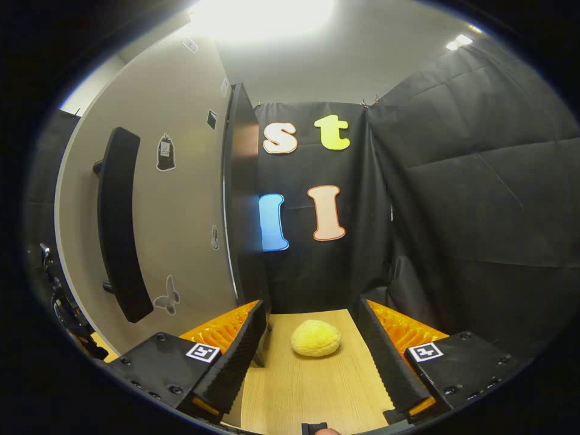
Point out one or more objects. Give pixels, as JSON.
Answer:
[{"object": "long black handle", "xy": [122, 223]}, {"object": "tabletop", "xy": [312, 393]}]

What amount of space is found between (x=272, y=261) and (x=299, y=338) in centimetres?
46.6

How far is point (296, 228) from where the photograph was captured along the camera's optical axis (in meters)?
0.878

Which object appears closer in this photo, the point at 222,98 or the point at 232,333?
the point at 232,333

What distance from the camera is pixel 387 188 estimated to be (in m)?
0.825

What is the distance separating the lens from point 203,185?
11.26 inches

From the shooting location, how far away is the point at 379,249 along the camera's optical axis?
0.844 metres

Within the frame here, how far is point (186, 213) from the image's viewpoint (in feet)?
0.768

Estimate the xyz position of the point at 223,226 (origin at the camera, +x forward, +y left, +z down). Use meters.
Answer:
(0.354, 0.129, 0.020)

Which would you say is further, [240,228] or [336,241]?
[336,241]

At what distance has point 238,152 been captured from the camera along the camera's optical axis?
40.7 centimetres

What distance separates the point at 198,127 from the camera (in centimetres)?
25.1

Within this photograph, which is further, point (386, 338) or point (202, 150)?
point (202, 150)

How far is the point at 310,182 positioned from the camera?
2.918 ft

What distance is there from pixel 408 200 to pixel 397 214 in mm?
117

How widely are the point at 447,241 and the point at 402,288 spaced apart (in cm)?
37.3

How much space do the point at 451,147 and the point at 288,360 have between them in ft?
2.905

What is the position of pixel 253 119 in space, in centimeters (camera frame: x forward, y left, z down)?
(55.6, 13.0, -36.6)
